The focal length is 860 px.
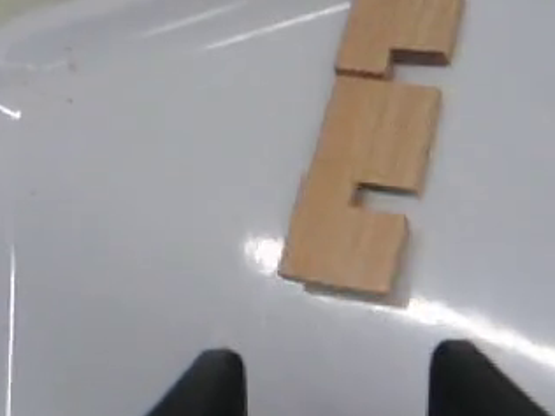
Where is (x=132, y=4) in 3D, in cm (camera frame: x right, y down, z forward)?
(-3.9, -5.5, 23.6)

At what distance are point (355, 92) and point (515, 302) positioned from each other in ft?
0.199

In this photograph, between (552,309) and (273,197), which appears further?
(273,197)

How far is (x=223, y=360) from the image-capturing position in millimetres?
111

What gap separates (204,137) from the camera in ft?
0.715

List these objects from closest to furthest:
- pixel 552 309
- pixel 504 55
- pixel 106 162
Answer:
pixel 552 309 → pixel 504 55 → pixel 106 162

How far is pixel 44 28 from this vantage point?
0.793 feet

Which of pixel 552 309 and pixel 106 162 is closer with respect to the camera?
pixel 552 309

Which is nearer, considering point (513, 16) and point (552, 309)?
point (552, 309)

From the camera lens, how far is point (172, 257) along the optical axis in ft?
0.693

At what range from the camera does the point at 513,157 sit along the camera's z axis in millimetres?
191

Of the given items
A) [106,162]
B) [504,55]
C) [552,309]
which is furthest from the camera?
[106,162]

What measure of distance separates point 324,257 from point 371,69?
4.6 centimetres

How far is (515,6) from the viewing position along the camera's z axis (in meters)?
0.201

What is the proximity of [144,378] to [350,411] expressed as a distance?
5.0 centimetres

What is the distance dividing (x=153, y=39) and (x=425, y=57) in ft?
0.245

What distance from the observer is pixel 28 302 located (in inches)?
8.71

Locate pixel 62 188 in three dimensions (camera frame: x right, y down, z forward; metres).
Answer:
(-0.056, -0.005, 0.228)

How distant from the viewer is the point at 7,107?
0.789 feet

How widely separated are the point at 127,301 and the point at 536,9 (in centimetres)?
11.9

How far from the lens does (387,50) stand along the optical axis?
204 mm

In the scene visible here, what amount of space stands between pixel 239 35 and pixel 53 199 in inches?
2.54

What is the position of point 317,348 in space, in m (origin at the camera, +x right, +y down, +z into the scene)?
(0.009, 0.031, 0.193)
